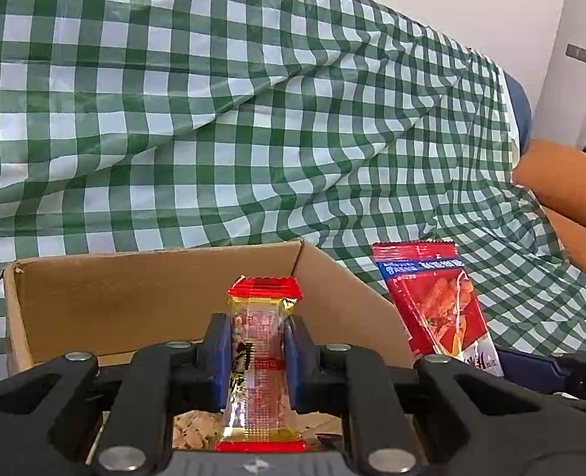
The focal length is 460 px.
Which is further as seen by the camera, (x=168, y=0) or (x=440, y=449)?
(x=168, y=0)

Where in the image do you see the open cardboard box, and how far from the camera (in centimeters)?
(124, 303), 35.2 centimeters

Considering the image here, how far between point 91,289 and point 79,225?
225 millimetres

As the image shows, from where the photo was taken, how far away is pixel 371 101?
2.676ft

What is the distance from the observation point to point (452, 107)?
1.021 metres

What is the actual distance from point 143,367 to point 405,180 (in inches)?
34.43

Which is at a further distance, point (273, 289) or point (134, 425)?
point (273, 289)

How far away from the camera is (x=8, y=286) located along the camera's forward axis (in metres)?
0.254

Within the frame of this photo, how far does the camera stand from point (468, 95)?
3.523 feet

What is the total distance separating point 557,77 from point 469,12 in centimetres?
191.9

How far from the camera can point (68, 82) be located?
475 millimetres

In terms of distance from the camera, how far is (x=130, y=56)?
0.513 meters

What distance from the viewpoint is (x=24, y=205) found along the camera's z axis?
0.455 meters

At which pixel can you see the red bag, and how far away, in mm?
(435, 309), 239 mm

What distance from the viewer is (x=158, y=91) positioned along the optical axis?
1.801ft

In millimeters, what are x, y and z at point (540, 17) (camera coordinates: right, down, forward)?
(1051, -893, 1543)

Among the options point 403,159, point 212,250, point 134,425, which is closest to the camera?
point 134,425

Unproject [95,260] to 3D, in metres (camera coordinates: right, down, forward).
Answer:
(-0.146, 0.018, 0.317)

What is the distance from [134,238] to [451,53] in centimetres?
87.3
